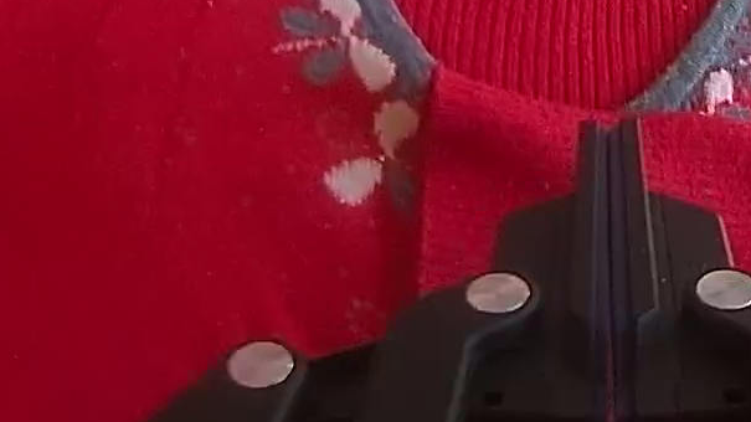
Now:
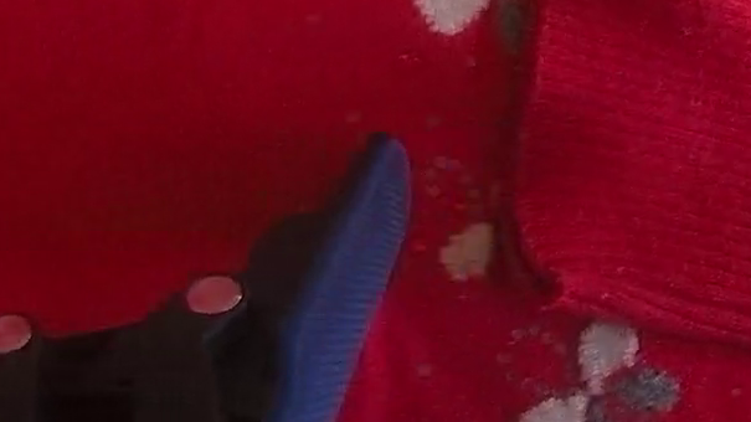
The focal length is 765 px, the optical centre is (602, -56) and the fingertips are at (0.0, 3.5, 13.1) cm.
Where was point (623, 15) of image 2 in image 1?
[492, 177]
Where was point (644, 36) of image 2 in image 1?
[512, 192]
